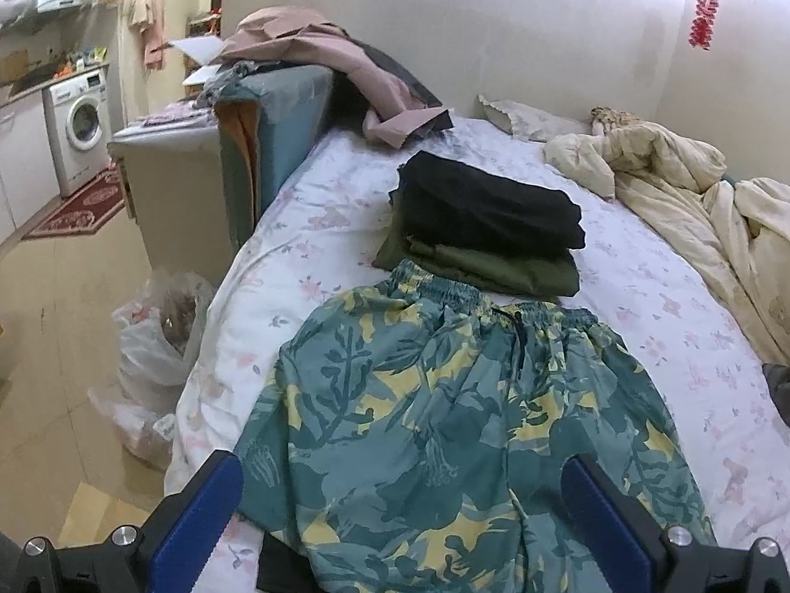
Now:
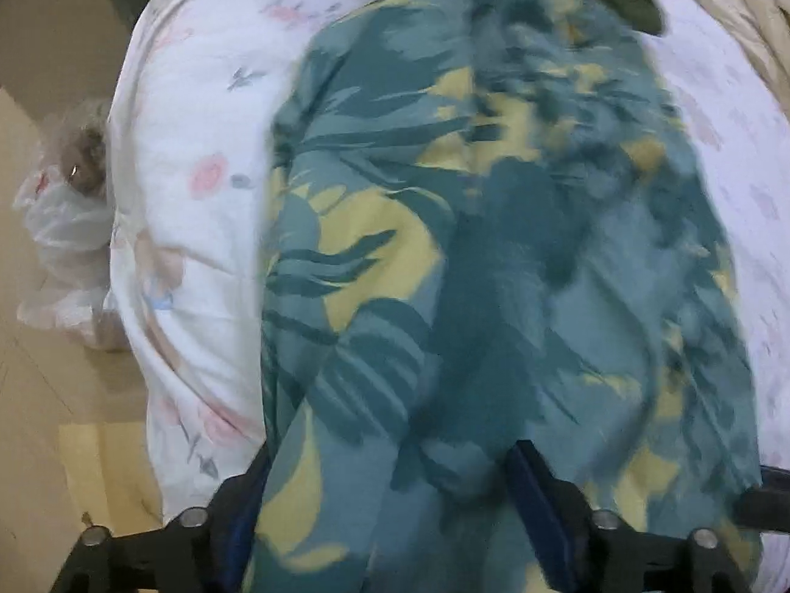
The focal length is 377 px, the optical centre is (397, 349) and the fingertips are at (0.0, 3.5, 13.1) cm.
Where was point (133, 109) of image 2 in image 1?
[223, 314]
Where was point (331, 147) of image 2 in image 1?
[296, 367]
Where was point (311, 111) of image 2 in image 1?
[296, 349]
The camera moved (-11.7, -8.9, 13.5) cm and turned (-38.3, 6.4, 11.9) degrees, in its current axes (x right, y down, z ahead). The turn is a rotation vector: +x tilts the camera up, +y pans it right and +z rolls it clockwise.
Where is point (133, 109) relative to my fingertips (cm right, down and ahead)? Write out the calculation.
In image 1: (223, 314)
Lens distortion: too large to triangulate
Depth by eye ≈ 14.5 cm
Right of the camera ≈ -15.5 cm
Down from the camera ≈ -14.1 cm
From the fingertips = (right, down, depth) − fingertips = (-15.5, -14.1, 14.5) − (0.0, 3.5, 13.1) = (-15.5, -17.6, 1.4) cm
If I closed now, would that point be between the fingertips? no
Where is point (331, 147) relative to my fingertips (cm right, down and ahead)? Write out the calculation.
In image 1: (296, 367)
Lens distortion: noticeable, but triangulation still works here
Corrected for the turn = (296, 367) rotated by (38.3, -6.4, -11.9) degrees = (198, 111)
Disparity in x = 198 − 331 = -133 px
Pixels from centre = 198 − 397 = -199 px
Depth = (focal length × move right − pixels from centre × move ahead) ÷ disparity = (377 × (-11.7) − (-199) × 13.5) ÷ (-133) = (-4410.9 − (-2686.5)) ÷ (-133) = -1724.4 ÷ (-133) = 13.0 cm
Right of the camera ≈ -2.6 cm
Down from the camera ≈ -7.9 cm
From the fingertips = (right, down, depth) − fingertips = (-2.6, -7.9, 13.0) − (0.0, 3.5, 13.1) = (-2.6, -11.4, -0.1) cm
If I closed now, would that point be between the fingertips? no
